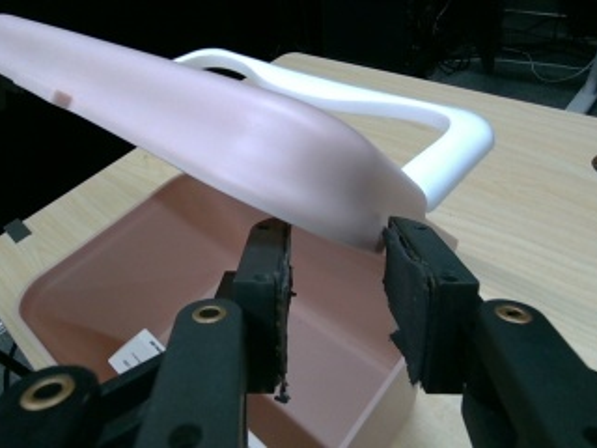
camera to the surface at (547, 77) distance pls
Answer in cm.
It's roughly 167.8 cm from the lens.
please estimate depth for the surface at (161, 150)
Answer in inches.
It's about 4.4 in away.
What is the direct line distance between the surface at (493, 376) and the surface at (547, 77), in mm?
Estimated: 2013 mm.
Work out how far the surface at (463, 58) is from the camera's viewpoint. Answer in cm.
187.3 cm from the camera.
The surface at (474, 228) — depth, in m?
Roughly 0.394 m from the viewpoint.
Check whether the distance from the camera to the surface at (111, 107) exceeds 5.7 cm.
Yes
